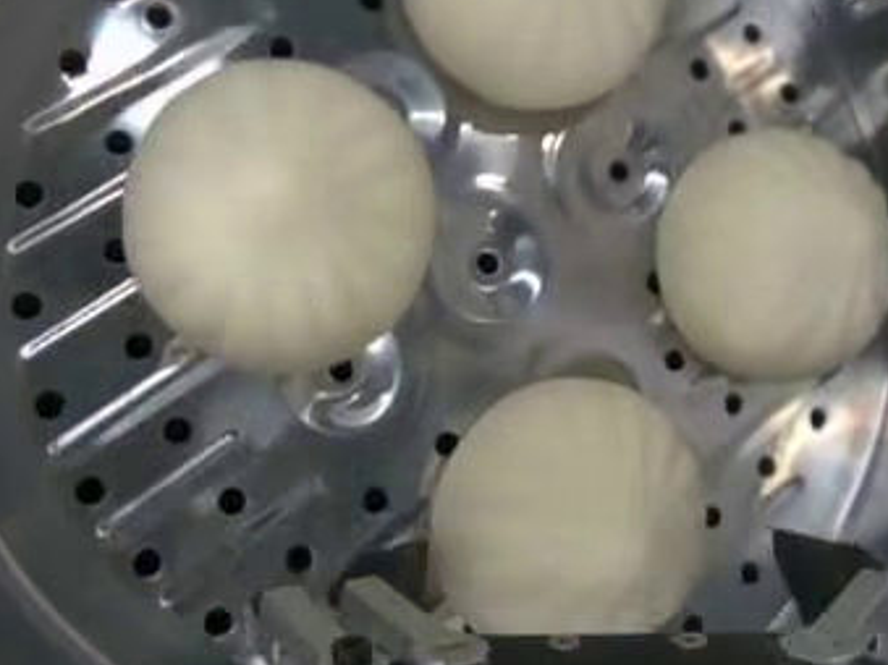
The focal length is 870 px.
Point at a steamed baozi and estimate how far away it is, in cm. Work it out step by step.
Location: (276, 210)
Endpoints: (140, 146), (419, 286)
Apparent span = sqrt((419 - 140)**2 + (286 - 146)**2) = 312 px
Real span ~ 7.0 cm
Depth = focal length * real span / apparent span = 870 * 7.0 / 312 = 19.5 cm
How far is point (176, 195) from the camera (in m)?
0.19
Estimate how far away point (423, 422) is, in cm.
23.8
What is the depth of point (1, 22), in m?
0.21
